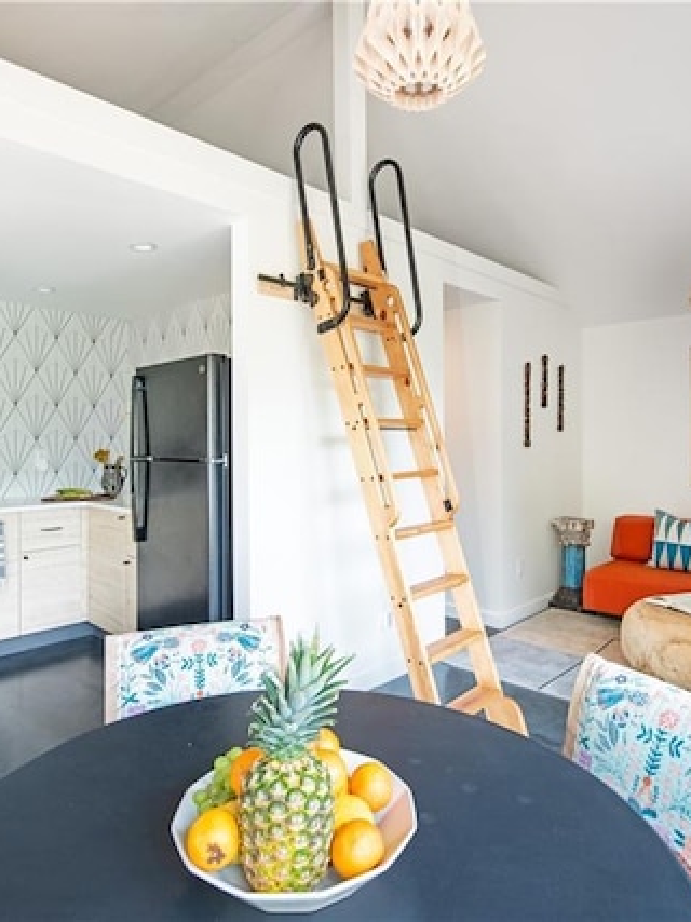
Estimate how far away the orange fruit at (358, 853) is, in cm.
75.1
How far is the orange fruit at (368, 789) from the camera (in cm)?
88.0
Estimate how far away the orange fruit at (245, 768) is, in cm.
84.4
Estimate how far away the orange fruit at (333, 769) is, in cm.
86.8
